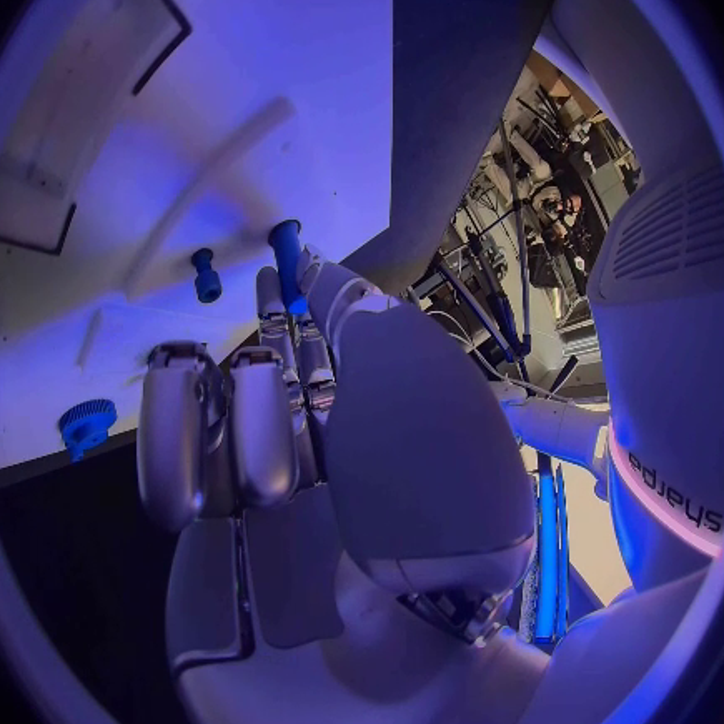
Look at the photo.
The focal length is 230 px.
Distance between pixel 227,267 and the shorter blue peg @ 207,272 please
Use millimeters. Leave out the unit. 28
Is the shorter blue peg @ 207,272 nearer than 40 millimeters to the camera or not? Nope
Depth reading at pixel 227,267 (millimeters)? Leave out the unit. 117
